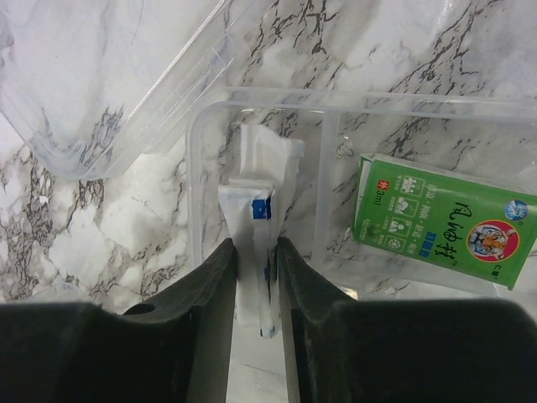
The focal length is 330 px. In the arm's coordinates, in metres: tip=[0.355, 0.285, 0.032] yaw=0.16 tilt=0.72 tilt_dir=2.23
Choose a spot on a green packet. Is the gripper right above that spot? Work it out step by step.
Green packet: pixel (466, 224)
Going straight down, the gripper lands at: (257, 246)
Gap right in the picture ~ 0.080 m
Gap up in the picture ~ 0.021 m
Picture right, in the arm's axes = (cos(yaw), sin(yaw)) = (cos(0.16), sin(0.16)) = (0.987, 0.159)
Picture up, in the arm's axes = (-sin(yaw), cos(yaw)) = (-0.159, 0.987)
Move = gap right * picture right + gap up * picture up = 0.080 * (0.987, 0.159) + 0.021 * (-0.159, 0.987) = (0.076, 0.033) m
New position = tip + move = (0.355, 0.285) + (0.076, 0.033) = (0.431, 0.318) m
Distance to move = sqrt(0.076**2 + 0.033**2) = 0.083 m
Lined up (within 0.02 m)? 0.083 >= 0.02, so no
